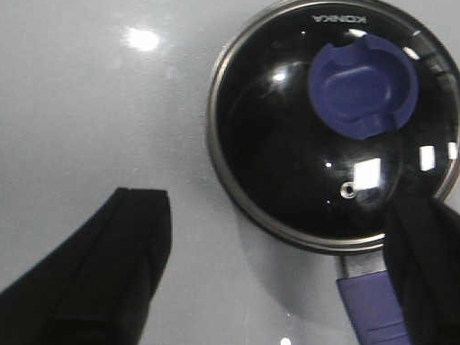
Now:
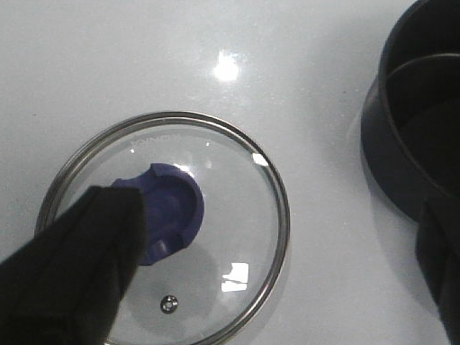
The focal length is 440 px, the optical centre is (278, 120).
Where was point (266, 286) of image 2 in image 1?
hidden
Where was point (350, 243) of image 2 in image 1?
[218, 265]
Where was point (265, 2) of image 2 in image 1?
[107, 32]
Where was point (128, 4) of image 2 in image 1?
out of view
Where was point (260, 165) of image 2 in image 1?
hidden
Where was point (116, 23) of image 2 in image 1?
out of view
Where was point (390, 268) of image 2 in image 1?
[257, 280]
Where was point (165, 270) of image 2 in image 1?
hidden
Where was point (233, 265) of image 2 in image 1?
hidden
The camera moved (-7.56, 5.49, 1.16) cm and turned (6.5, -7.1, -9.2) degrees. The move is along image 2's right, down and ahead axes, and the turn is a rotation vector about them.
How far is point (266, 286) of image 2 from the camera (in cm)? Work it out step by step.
Match in image 1: hidden, so can't triangulate
Estimated depth ≈ 30.0 cm
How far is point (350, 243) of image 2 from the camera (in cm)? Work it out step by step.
Match in image 1: (218, 265)
Lens distortion: small
Corrected for the turn = (218, 265) rotated by (-6.5, 7.1, 9.2) degrees = (244, 313)
Parallax in x = 244 − 350 = -106 px
Pixels from centre = 244 − 278 = -34 px
Depth = (focal length × move right − pixels from centre × move ahead) ÷ parallax = (440 × (-7.56) − (-34) × 1.16) ÷ (-106) = (-3326.4 − (-39.44)) ÷ (-106) = -3286.96 ÷ (-106) = 31.0 cm
